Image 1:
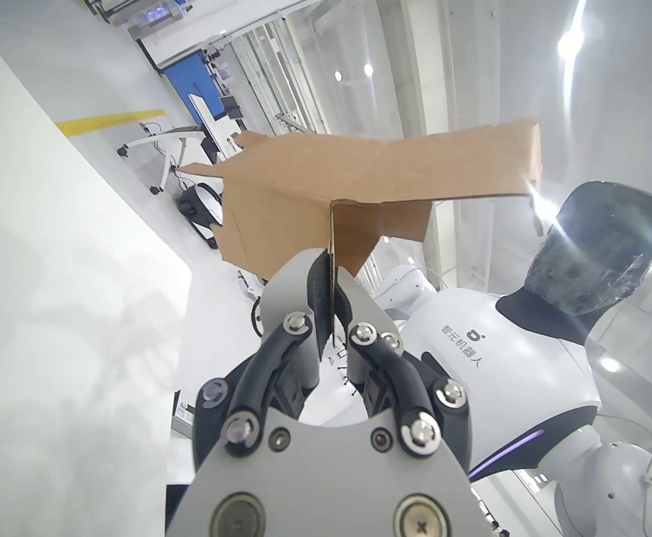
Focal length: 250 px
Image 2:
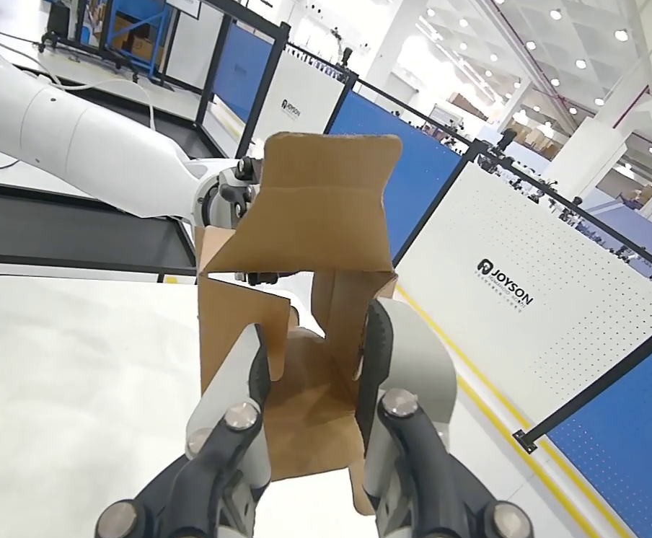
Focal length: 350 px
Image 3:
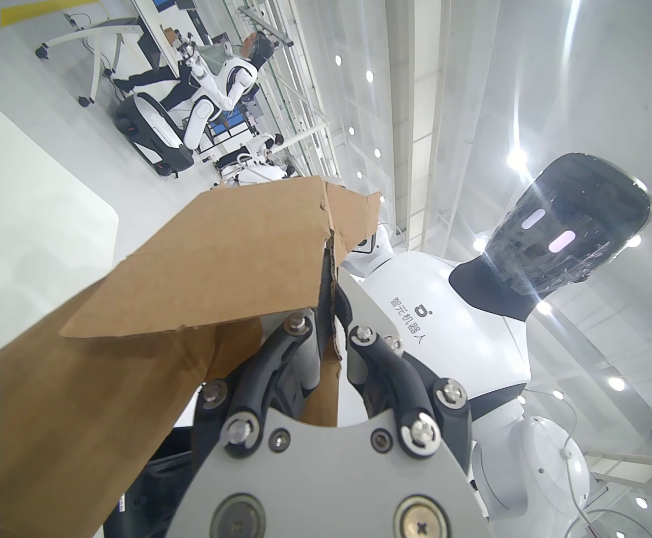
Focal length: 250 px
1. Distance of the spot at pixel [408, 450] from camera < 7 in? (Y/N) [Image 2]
Y.
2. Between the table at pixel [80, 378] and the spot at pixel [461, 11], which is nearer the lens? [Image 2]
The table at pixel [80, 378].
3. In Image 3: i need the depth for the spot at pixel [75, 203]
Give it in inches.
17 in.
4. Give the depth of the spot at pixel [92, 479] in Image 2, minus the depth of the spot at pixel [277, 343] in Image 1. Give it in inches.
11 in.
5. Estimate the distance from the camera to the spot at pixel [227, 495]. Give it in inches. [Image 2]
3 in.
